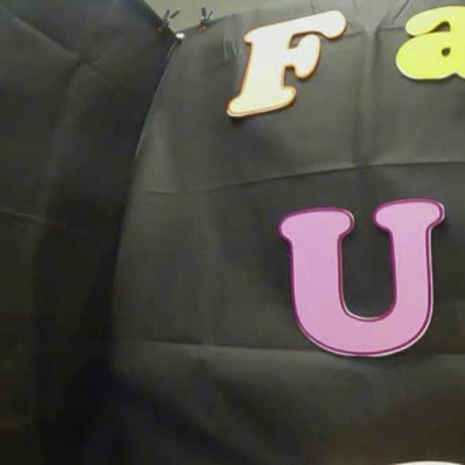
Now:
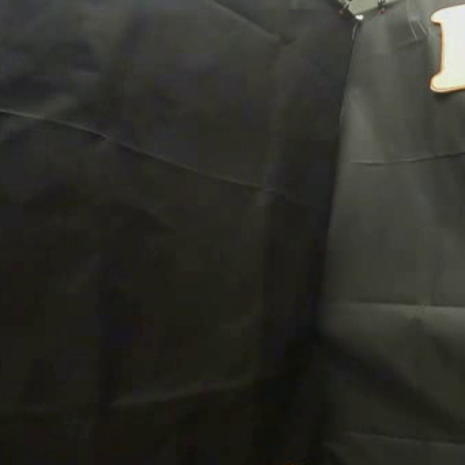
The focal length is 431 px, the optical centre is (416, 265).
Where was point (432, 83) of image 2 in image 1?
[229, 107]
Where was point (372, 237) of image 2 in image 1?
[155, 271]
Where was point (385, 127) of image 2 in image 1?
[181, 154]
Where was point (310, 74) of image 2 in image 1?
[107, 95]
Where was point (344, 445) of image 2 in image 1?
out of view
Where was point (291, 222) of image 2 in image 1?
[69, 255]
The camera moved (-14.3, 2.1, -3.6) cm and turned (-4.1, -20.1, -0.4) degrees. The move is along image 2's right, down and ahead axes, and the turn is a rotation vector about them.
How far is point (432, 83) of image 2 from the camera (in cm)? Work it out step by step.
Same point in image 1: (229, 107)
Lens distortion: too large to triangulate
Depth ≈ 92.0 cm
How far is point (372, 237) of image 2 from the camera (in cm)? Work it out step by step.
Same point in image 1: (155, 271)
Lens distortion: too large to triangulate
Depth ≈ 96.3 cm
